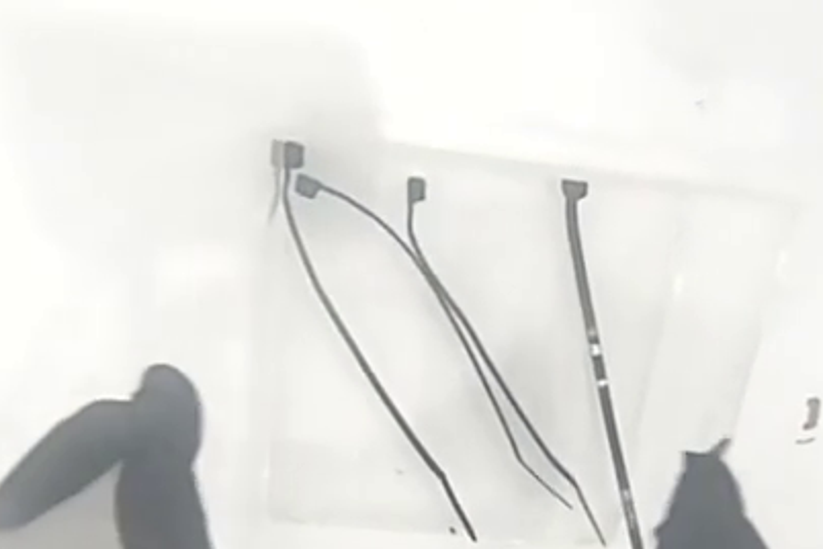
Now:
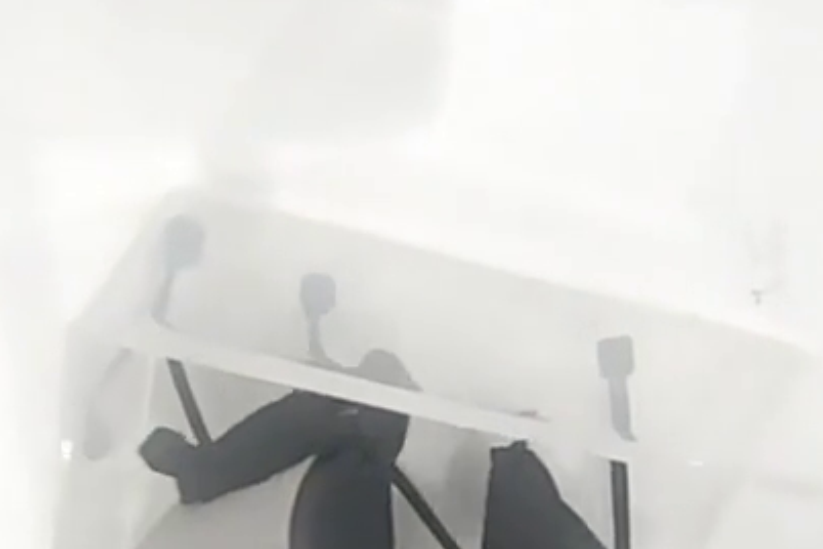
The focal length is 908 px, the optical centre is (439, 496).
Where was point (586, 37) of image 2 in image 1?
out of view
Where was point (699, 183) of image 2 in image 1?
[660, 31]
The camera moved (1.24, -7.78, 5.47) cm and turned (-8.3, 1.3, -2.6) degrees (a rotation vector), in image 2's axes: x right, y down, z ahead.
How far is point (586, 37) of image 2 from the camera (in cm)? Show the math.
Same point in image 1: out of view, so can't triangulate
Estimated depth ≈ 10.5 cm
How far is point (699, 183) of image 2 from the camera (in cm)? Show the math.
Same point in image 1: (660, 31)
Lens distortion: small
Without the rotation = (660, 31) rotated by (8.3, -1.3, 2.6) degrees = (683, -135)
Disparity in y = -135 − 183 = -318 px
Pixels from centre = -135 − 496 = -631 px
Depth = (focal length × move down − pixels from centre × move ahead) ÷ disparity = (908 × (-7.78) − (-631) × 5.47) ÷ (-318) = (-7064.24 − (-3451.57)) ÷ (-318) = -3612.67 ÷ (-318) = 11.4 cm
